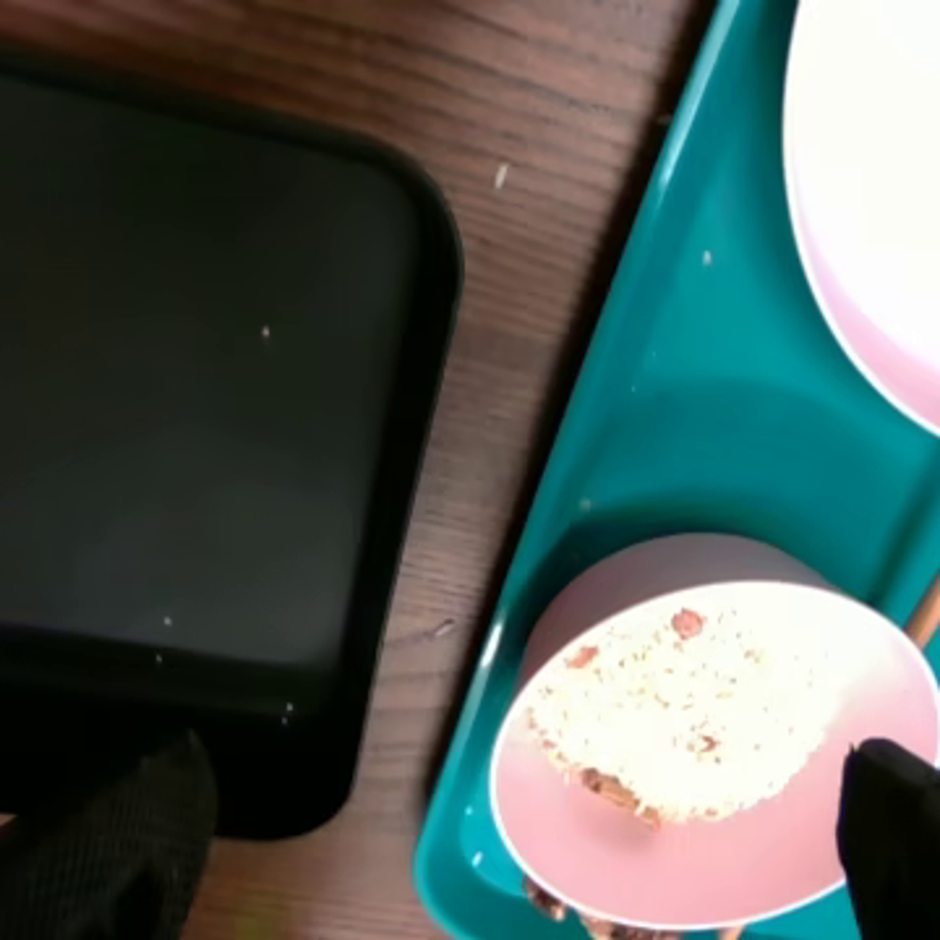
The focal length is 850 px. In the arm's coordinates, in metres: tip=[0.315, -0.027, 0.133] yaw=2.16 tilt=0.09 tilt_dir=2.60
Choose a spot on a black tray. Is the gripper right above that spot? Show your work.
Black tray: at (9, 392)
Spot straight below the gripper: (485, 384)
Gap right in the image: about -0.120 m
Gap up in the image: about 0.001 m
Image right, in the arm's axes = (cos(yaw), sin(yaw)) = (cos(2.16), sin(2.16)) = (-0.556, 0.831)
Image up, in the arm's axes = (-sin(yaw), cos(yaw)) = (-0.831, -0.556)
Move = gap right * image right + gap up * image up = -0.120 * (-0.556, 0.831) + 0.001 * (-0.831, -0.556) = (0.066, -0.100) m
Goal = tip + move = (0.315, -0.027) + (0.066, -0.100) = (0.381, -0.127) m
Distance to move = sqrt(0.066^2 + (-0.100)^2) = 0.120 m
Lined up (within 0.02 m)? 0.120 >= 0.02, so no
